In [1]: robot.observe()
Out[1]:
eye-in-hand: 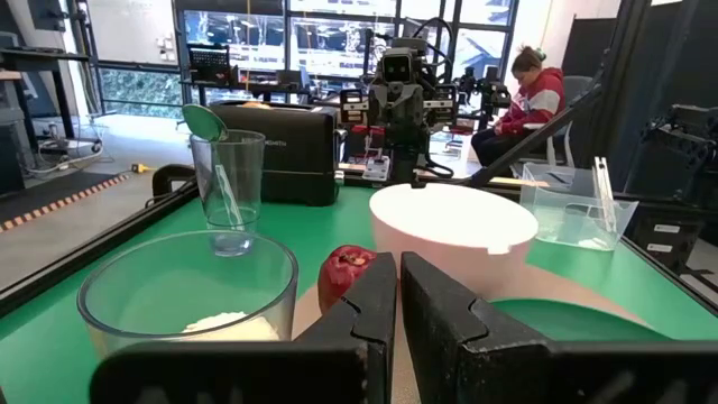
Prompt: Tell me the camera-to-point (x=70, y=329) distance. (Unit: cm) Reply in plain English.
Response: It's 32.8cm away.

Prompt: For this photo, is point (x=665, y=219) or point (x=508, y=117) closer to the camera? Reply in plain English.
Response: Closer: point (x=665, y=219)

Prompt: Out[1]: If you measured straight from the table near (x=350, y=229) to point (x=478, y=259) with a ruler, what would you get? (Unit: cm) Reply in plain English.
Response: Estimated: 26.5cm.

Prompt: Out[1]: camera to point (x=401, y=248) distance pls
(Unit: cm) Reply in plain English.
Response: It's about 35.5cm away.

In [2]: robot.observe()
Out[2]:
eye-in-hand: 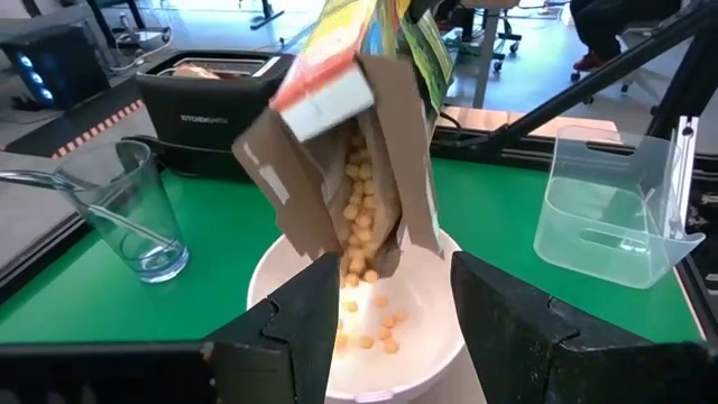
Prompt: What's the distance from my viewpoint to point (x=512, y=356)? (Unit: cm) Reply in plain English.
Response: Somewhere near 7.2cm.

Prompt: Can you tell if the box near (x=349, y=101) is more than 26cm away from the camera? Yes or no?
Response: no

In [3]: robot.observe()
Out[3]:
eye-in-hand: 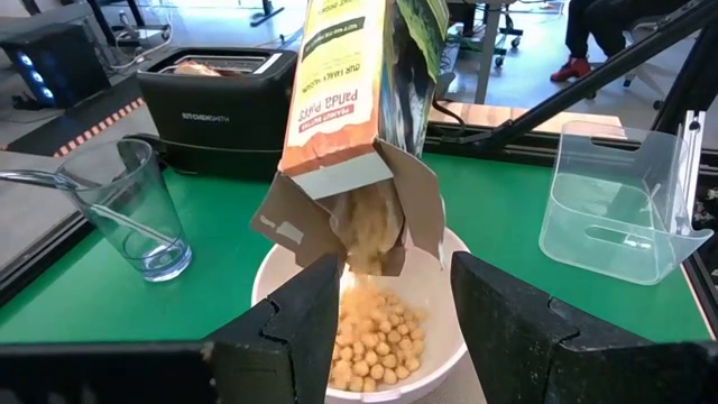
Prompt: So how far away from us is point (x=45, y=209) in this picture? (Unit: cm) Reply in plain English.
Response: That's 186.2cm.

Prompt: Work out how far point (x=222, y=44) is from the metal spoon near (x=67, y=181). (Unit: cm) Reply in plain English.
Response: About 391.9cm, straight-line.

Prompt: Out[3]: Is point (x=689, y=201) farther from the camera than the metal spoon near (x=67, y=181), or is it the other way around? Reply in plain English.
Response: Point (x=689, y=201) is farther.

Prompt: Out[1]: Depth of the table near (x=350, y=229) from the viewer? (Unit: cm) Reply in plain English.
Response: About 56.6cm.

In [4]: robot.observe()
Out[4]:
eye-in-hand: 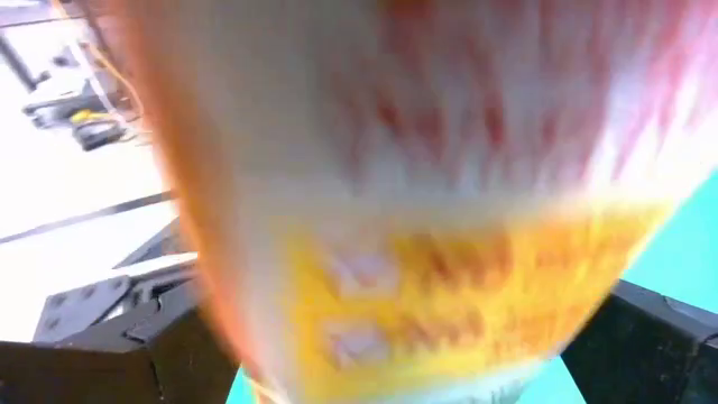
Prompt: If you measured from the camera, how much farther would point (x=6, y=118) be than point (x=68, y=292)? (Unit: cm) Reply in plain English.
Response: It's 219.2cm farther away.

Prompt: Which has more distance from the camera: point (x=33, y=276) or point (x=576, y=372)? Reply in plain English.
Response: Point (x=33, y=276), I'd say.

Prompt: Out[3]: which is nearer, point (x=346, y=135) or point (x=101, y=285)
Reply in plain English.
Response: It looks like point (x=346, y=135) is nearer.

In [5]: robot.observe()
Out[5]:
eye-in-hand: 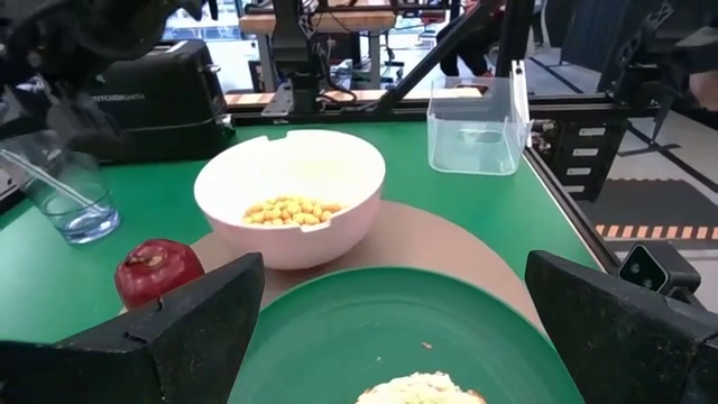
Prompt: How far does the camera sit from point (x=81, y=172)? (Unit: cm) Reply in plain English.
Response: Depth: 39.5cm.

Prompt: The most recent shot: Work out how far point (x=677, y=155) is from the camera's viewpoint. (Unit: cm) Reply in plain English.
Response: Depth: 230.3cm.

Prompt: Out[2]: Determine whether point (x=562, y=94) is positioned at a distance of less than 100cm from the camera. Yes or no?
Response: yes

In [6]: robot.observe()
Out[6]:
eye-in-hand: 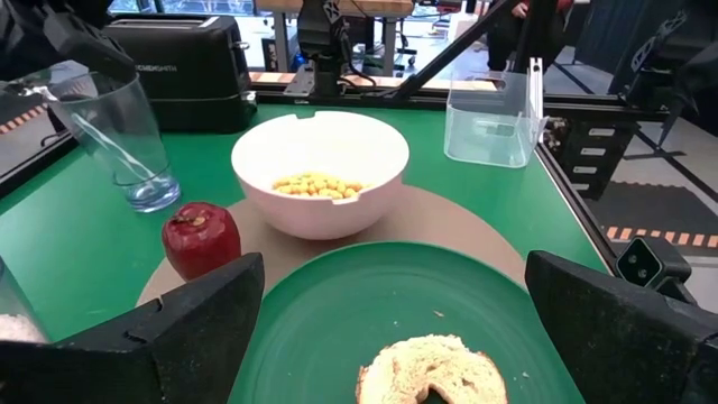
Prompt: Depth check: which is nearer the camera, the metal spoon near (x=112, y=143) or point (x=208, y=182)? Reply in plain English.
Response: The closer one is the metal spoon near (x=112, y=143).

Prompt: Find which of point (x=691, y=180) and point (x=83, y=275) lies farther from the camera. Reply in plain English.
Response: Farther: point (x=691, y=180)

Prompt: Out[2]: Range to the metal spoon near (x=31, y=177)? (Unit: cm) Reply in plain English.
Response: About 30.3cm.

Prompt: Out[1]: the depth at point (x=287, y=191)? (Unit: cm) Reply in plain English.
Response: Maybe 63.4cm.

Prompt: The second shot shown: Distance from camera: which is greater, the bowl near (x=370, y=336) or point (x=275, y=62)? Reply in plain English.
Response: It's point (x=275, y=62).

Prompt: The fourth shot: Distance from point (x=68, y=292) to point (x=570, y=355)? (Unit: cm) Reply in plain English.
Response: ~35.6cm

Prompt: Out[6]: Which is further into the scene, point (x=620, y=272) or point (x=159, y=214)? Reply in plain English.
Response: Point (x=159, y=214).

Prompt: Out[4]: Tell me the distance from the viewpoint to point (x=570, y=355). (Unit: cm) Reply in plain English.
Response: Depth: 8.8cm.

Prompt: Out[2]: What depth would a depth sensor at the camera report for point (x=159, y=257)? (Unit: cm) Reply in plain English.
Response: Point (x=159, y=257) sits about 41.1cm away.

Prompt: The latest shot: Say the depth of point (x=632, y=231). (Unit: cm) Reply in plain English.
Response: I'd say 178.1cm.

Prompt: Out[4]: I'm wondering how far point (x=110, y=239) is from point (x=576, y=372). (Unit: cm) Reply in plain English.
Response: Looks like 191.6cm.

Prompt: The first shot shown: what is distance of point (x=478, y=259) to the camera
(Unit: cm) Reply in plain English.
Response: I'd say 33.2cm.

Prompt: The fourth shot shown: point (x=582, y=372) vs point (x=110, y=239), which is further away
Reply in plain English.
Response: The farther one is point (x=110, y=239).

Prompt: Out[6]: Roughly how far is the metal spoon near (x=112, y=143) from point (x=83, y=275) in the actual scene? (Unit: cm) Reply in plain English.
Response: About 13.6cm.

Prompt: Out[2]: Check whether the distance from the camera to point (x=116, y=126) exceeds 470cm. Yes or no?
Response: no

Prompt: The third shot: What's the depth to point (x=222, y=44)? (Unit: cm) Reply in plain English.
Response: Close to 368.5cm.

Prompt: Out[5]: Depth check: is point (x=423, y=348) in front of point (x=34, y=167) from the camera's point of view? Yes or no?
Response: yes

